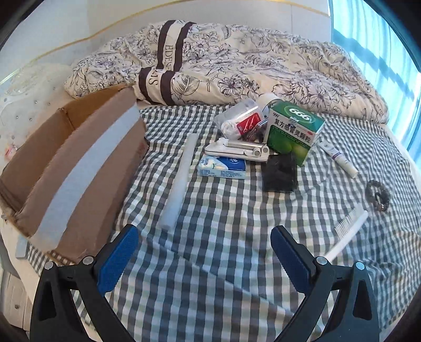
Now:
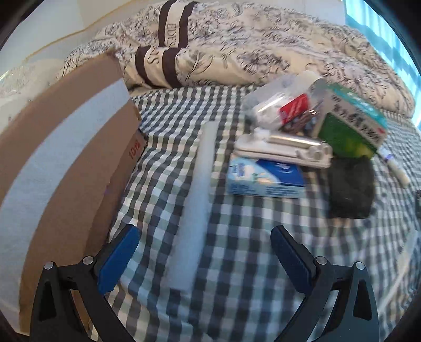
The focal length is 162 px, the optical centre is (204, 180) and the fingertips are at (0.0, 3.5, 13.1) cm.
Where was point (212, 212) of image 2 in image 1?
[188, 186]
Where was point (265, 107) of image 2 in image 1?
[229, 123]
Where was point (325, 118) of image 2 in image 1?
[270, 129]
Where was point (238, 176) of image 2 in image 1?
[204, 165]
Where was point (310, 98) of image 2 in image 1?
[260, 115]
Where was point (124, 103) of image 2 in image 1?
[136, 121]
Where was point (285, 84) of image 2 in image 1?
[247, 105]
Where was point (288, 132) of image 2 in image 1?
[246, 140]
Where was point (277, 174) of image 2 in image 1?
[228, 164]
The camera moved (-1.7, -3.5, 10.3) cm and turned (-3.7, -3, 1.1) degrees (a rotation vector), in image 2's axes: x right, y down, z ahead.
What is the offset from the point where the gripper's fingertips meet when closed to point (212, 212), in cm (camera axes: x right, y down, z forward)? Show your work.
In image 1: (188, 186)
Lens distortion: small
With the camera's turn undone = (188, 186) rotated by (3.7, 3, -1.1) degrees = (197, 176)
Disparity in y = 176 - 212 = -36 px
Pixels from centre = 176 - 180 = -4 px
Depth = (focal length * move down - pixels from centre * move ahead) / disparity = (162 * (-3.5) - (-4) * 10.3) / (-36) = (-567 - (-41.2)) / (-36) = -525.8 / (-36) = 14.6 cm
Right of the camera = (x - centre x) * depth / focal length = (212 - 204) * 14.6 / 162 = 0.7 cm
Down from the camera = (y - centre y) * depth / focal length = (212 - 180) * 14.6 / 162 = 2.9 cm
From the fingertips = (right, down, depth) - fingertips = (0.7, 2.9, 14.6) - (0.0, 3.5, 13.1) = (0.7, -0.6, 1.5) cm
Would the fingertips close on that exact spot? no
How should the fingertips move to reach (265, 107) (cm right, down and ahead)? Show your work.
In image 1: (229, 123)
Lens distortion: too large to triangulate
Estimated depth ≈ 17.2 cm
Right of the camera ≈ 7.4 cm
Down from the camera ≈ -8.8 cm
From the fingertips = (right, down, depth) - fingertips = (7.4, -8.8, 17.2) - (0.0, 3.5, 13.1) = (7.4, -12.3, 4.1) cm
Would the fingertips close on that exact spot? no
